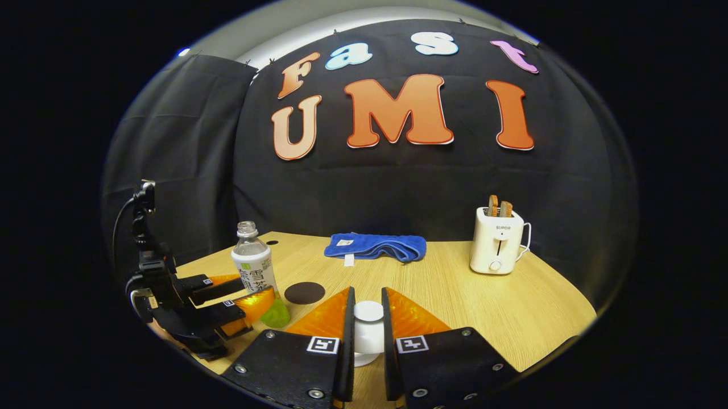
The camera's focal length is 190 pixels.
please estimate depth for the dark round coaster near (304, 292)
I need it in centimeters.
33.0 centimeters
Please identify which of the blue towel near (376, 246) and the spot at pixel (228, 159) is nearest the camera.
the blue towel near (376, 246)
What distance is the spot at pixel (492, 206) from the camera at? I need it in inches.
14.5 inches
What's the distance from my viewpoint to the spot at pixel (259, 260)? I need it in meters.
0.179 meters
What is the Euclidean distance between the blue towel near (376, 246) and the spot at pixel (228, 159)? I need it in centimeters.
94.0 centimeters
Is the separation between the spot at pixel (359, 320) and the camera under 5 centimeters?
no
